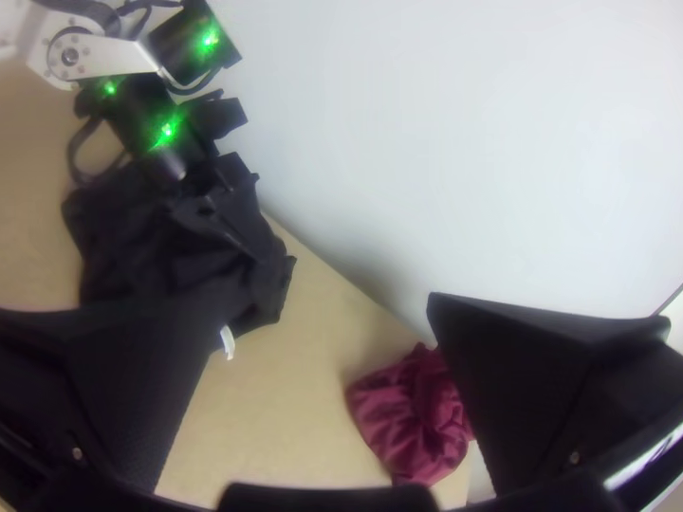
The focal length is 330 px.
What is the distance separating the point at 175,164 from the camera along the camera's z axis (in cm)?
21.5

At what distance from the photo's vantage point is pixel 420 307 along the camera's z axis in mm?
684

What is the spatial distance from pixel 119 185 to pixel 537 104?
0.62 metres

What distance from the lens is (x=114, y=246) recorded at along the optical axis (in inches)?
11.65

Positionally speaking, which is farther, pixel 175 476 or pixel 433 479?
pixel 433 479

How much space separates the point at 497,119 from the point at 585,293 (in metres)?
0.40

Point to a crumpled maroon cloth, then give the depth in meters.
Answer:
(414, 417), 0.384 meters

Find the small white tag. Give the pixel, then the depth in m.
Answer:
[229, 340], 0.347 m

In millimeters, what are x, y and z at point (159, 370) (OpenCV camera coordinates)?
(-44, 29, 67)

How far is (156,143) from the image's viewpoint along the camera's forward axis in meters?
0.20

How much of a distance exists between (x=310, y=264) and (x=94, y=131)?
44.2 centimetres

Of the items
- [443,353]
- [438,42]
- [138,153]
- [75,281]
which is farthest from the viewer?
[438,42]

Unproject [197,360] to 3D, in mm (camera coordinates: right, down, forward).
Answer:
(-42, 32, 87)

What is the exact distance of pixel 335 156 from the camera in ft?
1.89

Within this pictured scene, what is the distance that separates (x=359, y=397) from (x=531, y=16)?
605mm

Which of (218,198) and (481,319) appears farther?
(218,198)

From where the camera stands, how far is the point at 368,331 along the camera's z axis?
49.9 cm

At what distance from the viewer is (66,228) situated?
0.30 meters

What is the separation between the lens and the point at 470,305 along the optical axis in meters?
0.08
